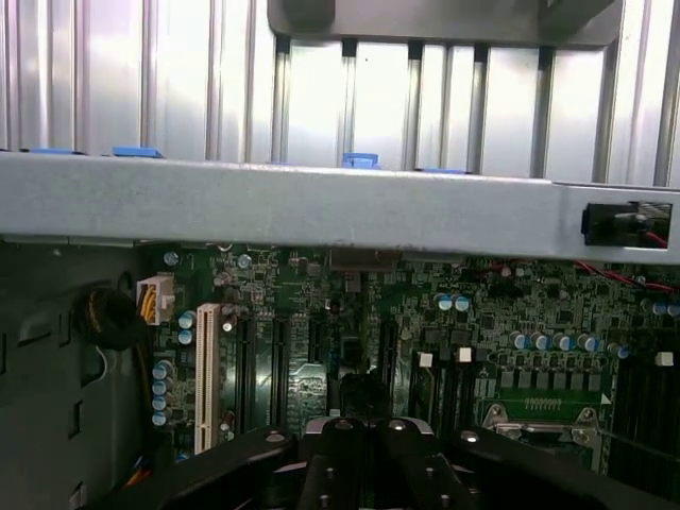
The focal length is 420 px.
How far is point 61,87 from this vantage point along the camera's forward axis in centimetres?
24.1

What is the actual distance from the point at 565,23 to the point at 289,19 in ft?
0.521

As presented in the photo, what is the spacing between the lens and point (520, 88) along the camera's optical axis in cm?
25.1

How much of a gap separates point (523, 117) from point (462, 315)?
0.126 meters

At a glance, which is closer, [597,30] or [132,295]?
[132,295]

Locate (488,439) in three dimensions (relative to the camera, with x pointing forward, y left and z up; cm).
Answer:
(9.9, -3.6, -4.3)

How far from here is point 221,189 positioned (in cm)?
8.6

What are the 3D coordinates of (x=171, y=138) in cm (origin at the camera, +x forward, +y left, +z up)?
(24.6, 9.9, 7.2)

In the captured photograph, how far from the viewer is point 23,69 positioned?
240 millimetres

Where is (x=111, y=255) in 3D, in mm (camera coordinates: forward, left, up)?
(204, 112, 2)

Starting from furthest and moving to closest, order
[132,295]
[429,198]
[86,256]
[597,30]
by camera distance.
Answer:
[597,30] > [132,295] > [86,256] > [429,198]

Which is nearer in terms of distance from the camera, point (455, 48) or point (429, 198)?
point (429, 198)

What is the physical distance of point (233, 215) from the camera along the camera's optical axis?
0.282ft

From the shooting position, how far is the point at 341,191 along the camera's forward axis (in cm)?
8.6

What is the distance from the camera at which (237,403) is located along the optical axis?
241 mm

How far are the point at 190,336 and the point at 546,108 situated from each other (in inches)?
9.81

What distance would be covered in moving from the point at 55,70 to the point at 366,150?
0.612 ft

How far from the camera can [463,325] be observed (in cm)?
24.3

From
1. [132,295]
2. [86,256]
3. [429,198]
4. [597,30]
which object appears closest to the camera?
[429,198]

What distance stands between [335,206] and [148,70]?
0.709 feet

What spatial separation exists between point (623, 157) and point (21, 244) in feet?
1.027

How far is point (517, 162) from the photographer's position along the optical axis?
10.00 inches
